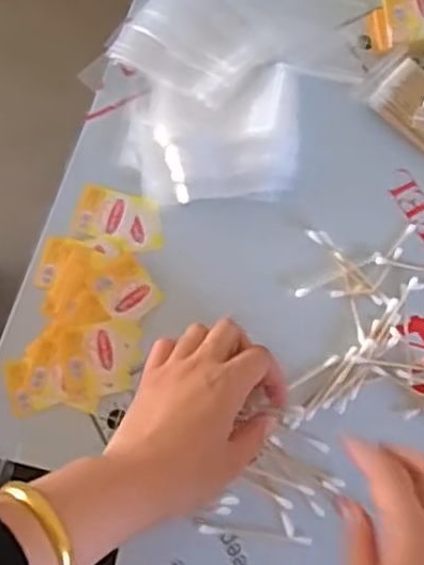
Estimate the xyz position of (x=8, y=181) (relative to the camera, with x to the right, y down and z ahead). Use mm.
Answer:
(-274, -137, 1043)

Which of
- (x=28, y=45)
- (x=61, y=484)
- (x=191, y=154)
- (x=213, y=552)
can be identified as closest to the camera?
(x=61, y=484)

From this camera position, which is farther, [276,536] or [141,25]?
[141,25]

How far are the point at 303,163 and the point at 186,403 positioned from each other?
0.673 ft

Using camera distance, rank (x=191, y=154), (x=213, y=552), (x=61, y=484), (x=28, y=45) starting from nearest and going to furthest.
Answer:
(x=61, y=484), (x=213, y=552), (x=191, y=154), (x=28, y=45)

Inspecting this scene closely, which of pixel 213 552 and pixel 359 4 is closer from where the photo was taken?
pixel 213 552

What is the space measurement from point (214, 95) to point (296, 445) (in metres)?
0.26

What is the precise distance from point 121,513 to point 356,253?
0.816 ft

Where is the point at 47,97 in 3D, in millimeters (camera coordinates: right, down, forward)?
(-230, -259, 1069)

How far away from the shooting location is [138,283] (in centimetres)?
55.6

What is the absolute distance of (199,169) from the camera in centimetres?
56.9

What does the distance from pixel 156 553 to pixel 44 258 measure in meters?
0.21

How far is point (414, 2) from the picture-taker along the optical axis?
22.32 inches

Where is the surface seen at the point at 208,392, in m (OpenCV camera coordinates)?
(-0.002, 0.065, 0.468)

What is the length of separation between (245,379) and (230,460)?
49mm

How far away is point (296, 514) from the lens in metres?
0.52

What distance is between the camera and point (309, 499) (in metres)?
0.52

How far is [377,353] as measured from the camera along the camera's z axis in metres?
0.54

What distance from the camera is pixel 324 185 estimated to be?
56.5 centimetres

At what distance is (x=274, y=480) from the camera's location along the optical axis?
52.3 centimetres

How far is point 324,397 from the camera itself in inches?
21.06

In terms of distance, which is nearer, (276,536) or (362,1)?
(276,536)

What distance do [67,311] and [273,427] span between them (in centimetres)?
16.5
